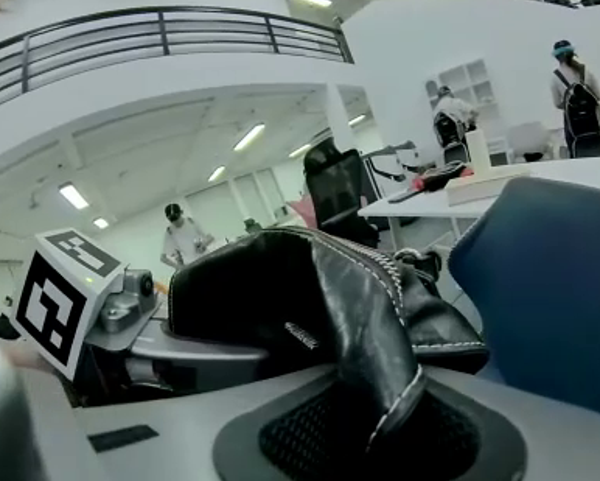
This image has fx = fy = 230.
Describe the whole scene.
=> A black leather item with pale stitching fills the foreground, with a black-and-white marker to its left and a dark blue shape to its right. Behind it is a bright white room with tables, chairs and a few people, some wearing backpacks. A curved balcony with a dark railing runs along the top left.
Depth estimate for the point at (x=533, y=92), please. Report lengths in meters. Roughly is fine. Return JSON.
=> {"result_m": 1.6}
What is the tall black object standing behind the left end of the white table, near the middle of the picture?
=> A black office chair.
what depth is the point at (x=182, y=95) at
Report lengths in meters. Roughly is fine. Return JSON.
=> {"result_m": 2.2}
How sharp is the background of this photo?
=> Rather soft and slightly blurry.
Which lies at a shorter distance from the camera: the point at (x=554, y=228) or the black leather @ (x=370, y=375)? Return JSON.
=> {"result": "black leather @ (x=370, y=375)"}
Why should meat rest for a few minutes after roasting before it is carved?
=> Resting helps the meat hold on to its juices when it is cut.
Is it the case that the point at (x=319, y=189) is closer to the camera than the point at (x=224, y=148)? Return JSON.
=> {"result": true}
